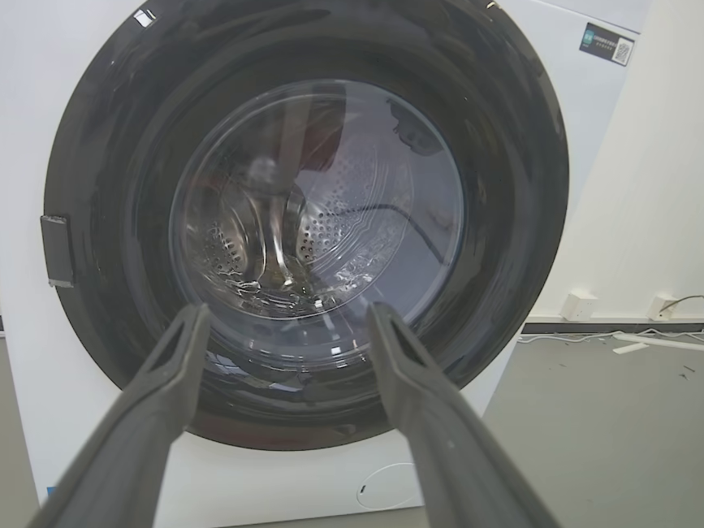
Q: Give me the depth of the spot at (76, 192). Measure in meters.
A: 0.270m
Q: Give me the depth of the spot at (684, 516). Measure in meters.
A: 0.719m
Q: Give me the depth of the spot at (274, 4). Measure in meters.
A: 0.267m
Q: Give me the depth of the spot at (39, 76). Measure in meters.
A: 0.254m
Q: Give me the depth of the spot at (633, 126). Measure in meters.
A: 1.007m
Q: Give me the depth of the spot at (30, 132). Measure in meters.
A: 0.264m
Q: How far off is the spot at (96, 0) from whoever took this picture in meters?
A: 0.250m
Q: How far is the spot at (96, 0) to the spot at (76, 192) in meters?
A: 0.141m
